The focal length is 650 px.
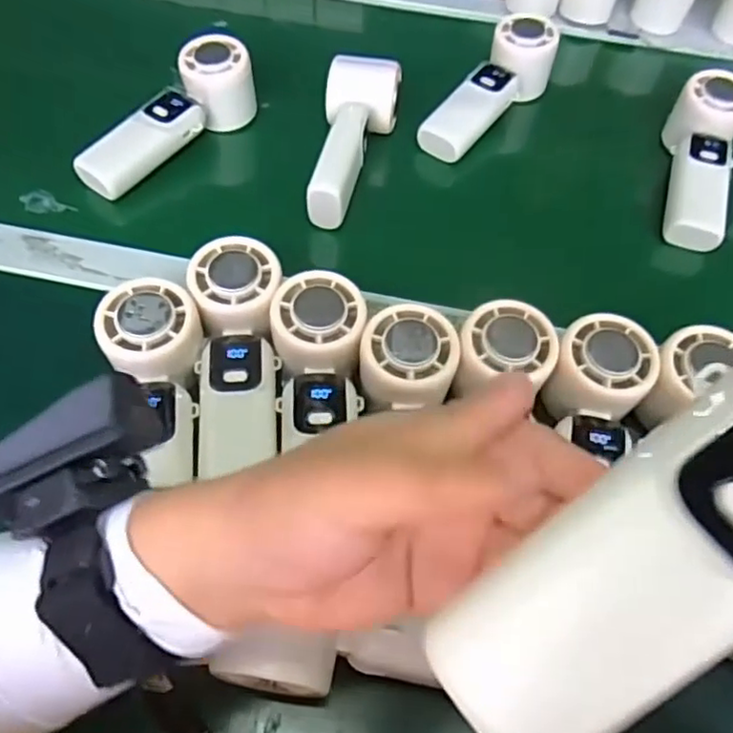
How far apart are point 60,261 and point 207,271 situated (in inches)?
5.55

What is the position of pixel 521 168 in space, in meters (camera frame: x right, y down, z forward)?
(0.274, -0.350, 1.143)

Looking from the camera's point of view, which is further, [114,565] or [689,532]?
[114,565]

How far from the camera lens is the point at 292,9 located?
2.390 feet

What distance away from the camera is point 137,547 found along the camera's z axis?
209 millimetres

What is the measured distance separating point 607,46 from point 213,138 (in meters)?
0.43

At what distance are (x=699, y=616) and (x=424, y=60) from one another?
2.405 ft

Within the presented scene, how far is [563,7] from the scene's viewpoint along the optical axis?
66.8 cm

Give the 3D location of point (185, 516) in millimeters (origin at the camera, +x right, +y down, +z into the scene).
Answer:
(-57, 47, 203)

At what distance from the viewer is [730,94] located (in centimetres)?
54.2

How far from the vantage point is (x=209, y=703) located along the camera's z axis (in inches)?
12.27

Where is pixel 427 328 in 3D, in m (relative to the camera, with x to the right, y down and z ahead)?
(0.034, -0.021, 0.366)

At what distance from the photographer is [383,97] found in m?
0.52

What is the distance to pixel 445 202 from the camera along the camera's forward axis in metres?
1.22

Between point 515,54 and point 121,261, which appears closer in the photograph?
point 121,261

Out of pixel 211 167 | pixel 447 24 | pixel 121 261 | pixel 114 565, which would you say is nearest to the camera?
pixel 114 565

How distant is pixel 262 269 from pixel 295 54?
1.778ft

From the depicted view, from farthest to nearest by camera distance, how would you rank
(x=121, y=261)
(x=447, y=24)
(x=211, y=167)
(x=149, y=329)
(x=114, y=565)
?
(x=447, y=24)
(x=211, y=167)
(x=121, y=261)
(x=149, y=329)
(x=114, y=565)

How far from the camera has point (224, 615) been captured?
0.21 meters

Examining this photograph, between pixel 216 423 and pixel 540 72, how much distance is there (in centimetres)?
43.0

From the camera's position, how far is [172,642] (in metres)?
0.21

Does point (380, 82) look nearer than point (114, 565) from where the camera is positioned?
No
